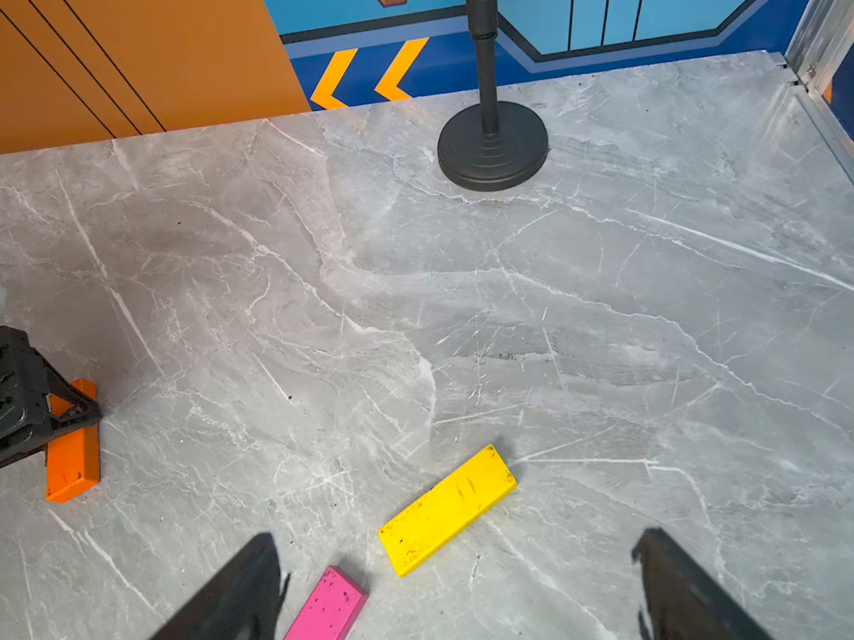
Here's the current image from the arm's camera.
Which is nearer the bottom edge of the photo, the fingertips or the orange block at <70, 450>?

the fingertips

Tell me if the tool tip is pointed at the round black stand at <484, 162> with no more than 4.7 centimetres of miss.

yes

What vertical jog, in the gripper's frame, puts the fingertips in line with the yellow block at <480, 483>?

13.4 centimetres down

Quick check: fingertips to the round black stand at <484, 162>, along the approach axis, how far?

38.3 centimetres

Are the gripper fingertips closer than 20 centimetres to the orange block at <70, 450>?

no

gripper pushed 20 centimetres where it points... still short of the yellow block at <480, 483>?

no

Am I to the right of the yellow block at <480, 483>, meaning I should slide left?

no

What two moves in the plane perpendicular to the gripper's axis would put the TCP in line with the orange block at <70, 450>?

30.3 centimetres left and 15.3 centimetres down

